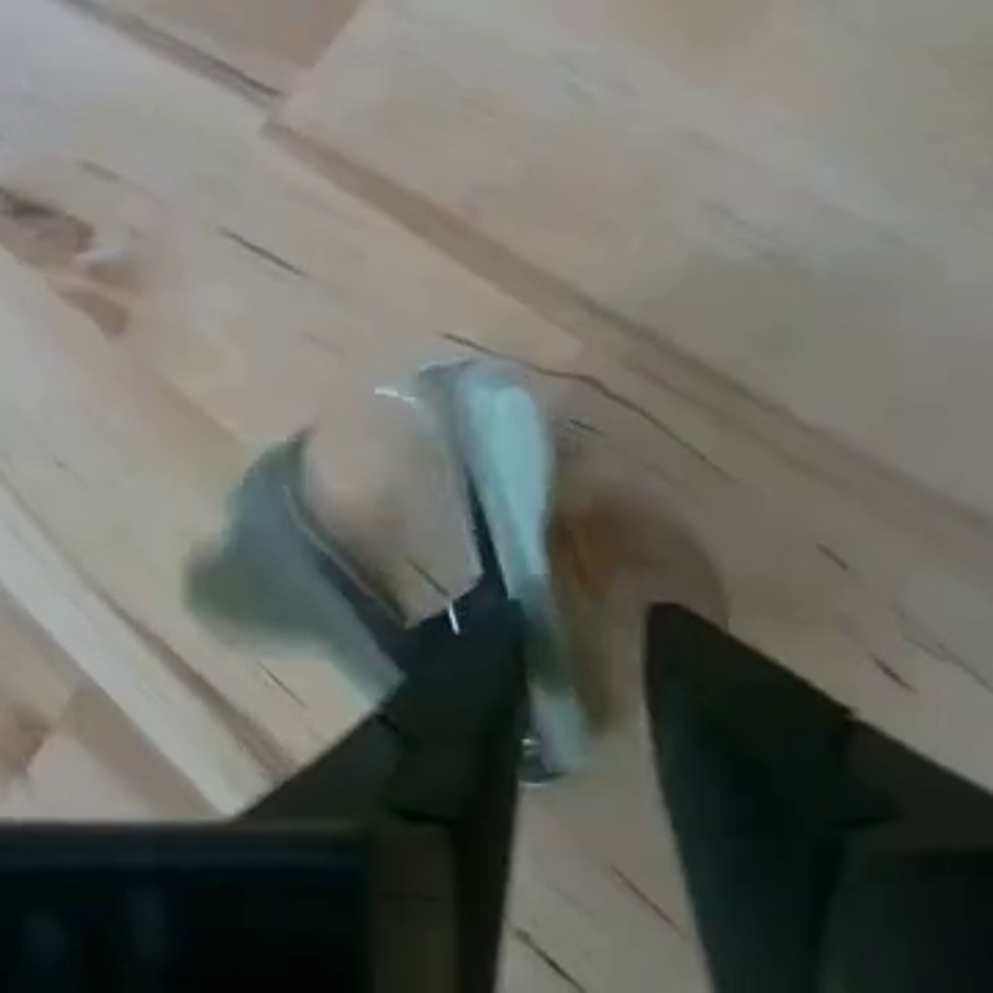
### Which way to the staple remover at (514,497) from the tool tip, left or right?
left

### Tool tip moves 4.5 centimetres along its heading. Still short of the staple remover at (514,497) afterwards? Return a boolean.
false

